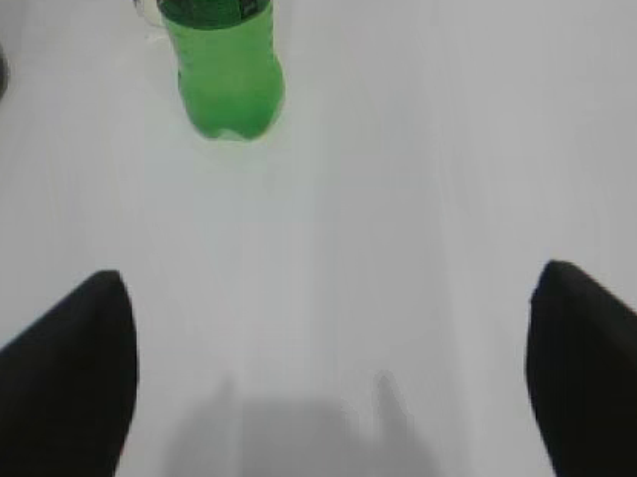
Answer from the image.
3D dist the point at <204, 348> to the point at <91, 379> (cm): 25
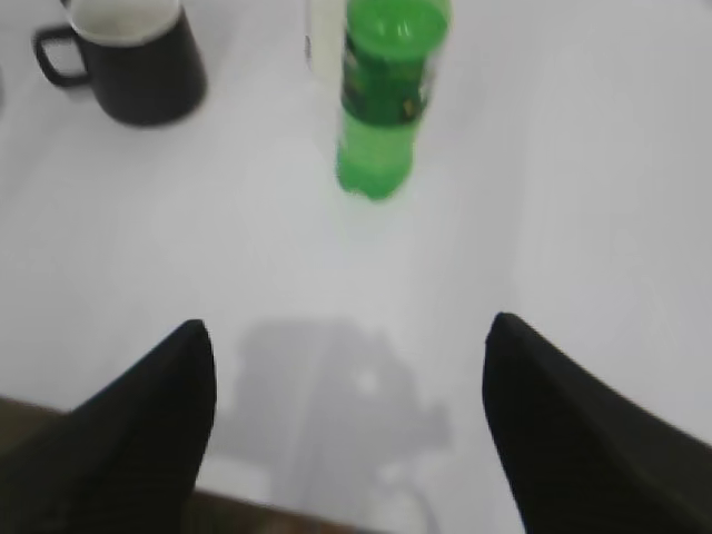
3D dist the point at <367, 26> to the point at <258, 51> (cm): 22
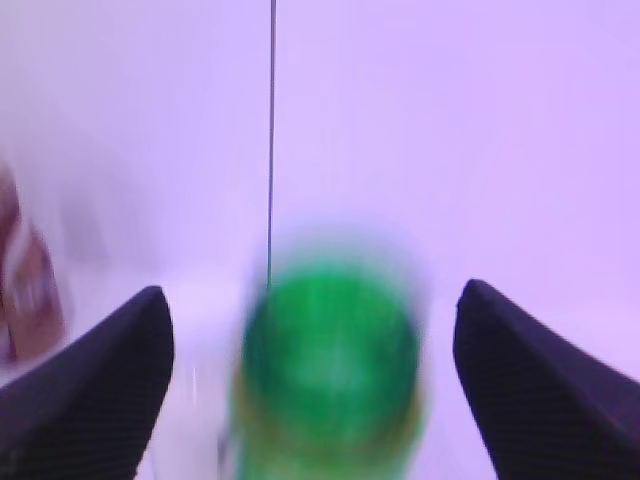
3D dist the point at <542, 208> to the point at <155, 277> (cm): 36
